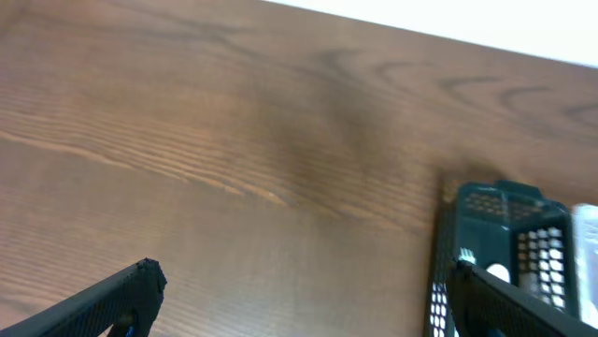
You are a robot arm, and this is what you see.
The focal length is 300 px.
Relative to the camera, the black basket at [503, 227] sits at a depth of 40.4 centimeters.
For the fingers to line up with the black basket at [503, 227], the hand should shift 27.0 centimeters right.
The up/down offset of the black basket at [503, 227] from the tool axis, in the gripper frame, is 17.6 centimeters down.
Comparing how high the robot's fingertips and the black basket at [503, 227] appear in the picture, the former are lower.
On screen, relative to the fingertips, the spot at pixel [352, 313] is lower.
